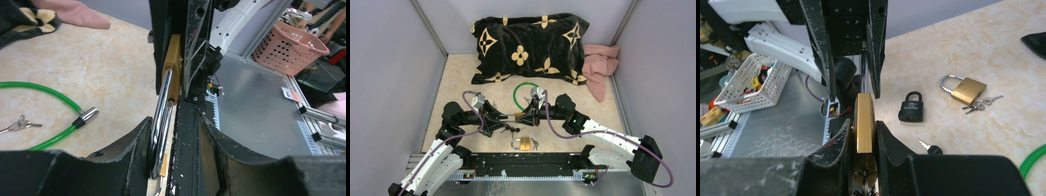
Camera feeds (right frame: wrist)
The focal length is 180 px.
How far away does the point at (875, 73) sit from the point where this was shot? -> Depth: 17.1 centimeters.
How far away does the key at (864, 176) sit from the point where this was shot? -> Depth: 9.9 centimeters.
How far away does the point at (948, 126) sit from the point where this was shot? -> Depth: 38.9 centimeters.
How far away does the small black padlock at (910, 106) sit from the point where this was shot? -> Depth: 42.1 centimeters.
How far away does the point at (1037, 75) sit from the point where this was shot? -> Depth: 39.2 centimeters.
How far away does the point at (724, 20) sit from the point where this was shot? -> Depth: 34.6 centimeters.
